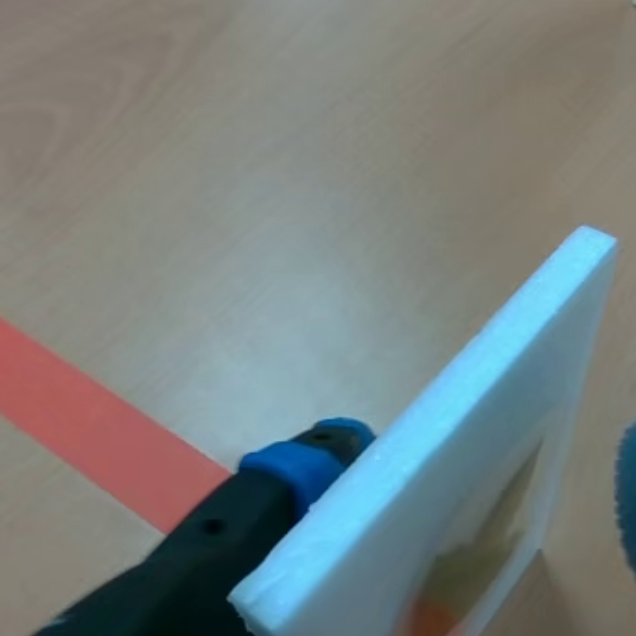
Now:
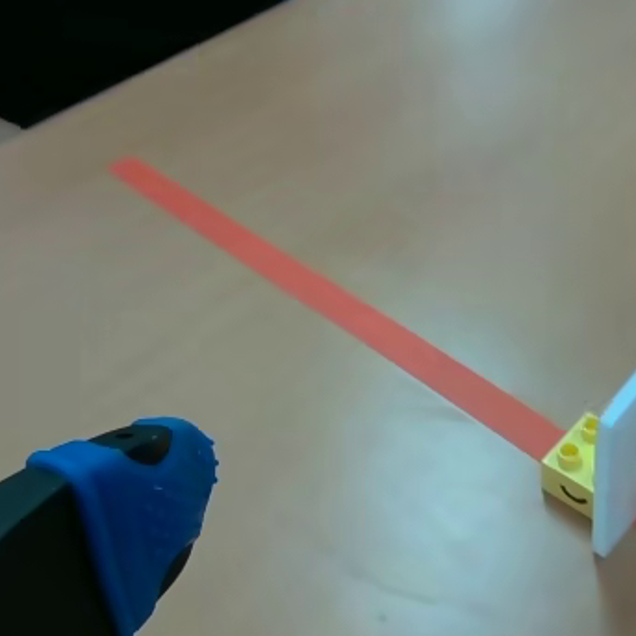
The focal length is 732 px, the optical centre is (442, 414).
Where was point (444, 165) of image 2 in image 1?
[132, 38]
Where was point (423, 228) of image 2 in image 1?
[88, 147]
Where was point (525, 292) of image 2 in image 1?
[259, 253]
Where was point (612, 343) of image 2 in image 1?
[409, 342]
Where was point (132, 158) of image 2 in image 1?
out of view
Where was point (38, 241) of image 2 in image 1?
out of view
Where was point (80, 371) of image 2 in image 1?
out of view
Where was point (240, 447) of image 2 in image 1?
out of view
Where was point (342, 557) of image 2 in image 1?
out of view
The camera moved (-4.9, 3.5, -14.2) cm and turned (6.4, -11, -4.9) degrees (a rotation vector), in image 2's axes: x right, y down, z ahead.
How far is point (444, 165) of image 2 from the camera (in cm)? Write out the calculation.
Same point in image 1: (132, 38)
Lens distortion: small
Without the rotation = (132, 38) rotated by (-6.4, 11, 4.9) degrees = (324, 136)
Disparity in x = 324 - 444 = -120 px
Pixels from centre = 324 - 442 = -118 px
Depth = (focal length * move right - pixels from centre * move ahead) / disparity = (732 * (-4.9) - (-118) * (-14.2)) / (-120) = (-3586.8 - 1675.6) / (-120) = -5262.4 / (-120) = 43.9 cm
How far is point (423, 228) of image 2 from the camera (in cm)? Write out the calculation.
Same point in image 1: (88, 147)
Lens distortion: small
Without the rotation = (88, 147) rotated by (-6.4, 11, 4.9) degrees = (275, 230)
Disparity in x = 275 - 423 = -148 px
Pixels from centre = 275 - 442 = -167 px
Depth = (focal length * move right - pixels from centre * move ahead) / disparity = (732 * (-4.9) - (-167) * (-14.2)) / (-148) = (-3586.8 - 2371.4) / (-148) = -5958.2 / (-148) = 40.3 cm
